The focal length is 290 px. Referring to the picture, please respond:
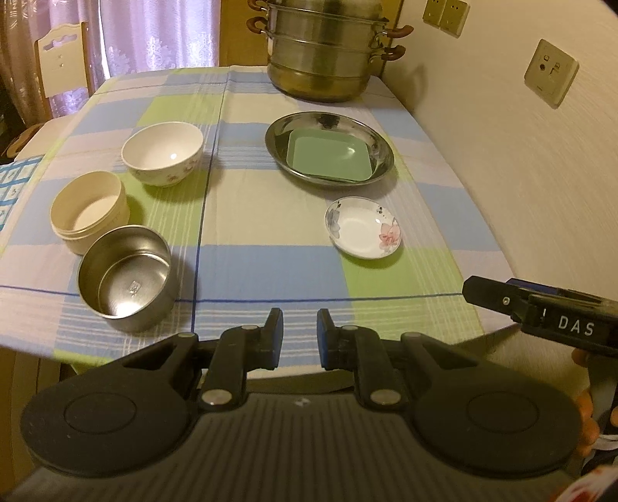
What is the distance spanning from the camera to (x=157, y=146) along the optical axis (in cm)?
39.7

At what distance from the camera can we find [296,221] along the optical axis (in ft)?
1.28

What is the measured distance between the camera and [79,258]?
30.2 cm

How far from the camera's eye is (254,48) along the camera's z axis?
0.68 m

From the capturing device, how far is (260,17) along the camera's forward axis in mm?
560

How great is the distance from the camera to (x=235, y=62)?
0.71 meters

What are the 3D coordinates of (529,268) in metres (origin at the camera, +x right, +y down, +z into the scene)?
(0.363, 0.037, 0.356)

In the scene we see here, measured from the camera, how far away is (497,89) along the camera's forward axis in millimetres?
375

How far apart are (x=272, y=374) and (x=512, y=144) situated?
0.50m

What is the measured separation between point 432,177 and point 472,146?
0.11 m

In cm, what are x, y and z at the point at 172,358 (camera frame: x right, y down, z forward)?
(-3.9, 3.4, 7.5)

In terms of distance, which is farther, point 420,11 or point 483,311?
point 420,11

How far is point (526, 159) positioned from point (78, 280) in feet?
2.09

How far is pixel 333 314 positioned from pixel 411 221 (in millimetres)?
201

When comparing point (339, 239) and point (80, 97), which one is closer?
point (339, 239)

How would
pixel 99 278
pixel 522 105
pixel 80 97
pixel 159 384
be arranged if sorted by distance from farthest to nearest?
pixel 80 97 > pixel 522 105 > pixel 99 278 > pixel 159 384

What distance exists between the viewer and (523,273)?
37.0 cm

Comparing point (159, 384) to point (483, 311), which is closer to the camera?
point (159, 384)

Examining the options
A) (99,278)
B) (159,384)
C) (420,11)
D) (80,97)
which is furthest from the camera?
(80,97)

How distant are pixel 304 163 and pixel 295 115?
0.11 m

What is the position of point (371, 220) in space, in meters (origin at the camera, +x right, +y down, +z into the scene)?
(0.097, -0.036, 0.400)

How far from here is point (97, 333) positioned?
0.26 meters

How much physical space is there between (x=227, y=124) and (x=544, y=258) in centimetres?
60.6
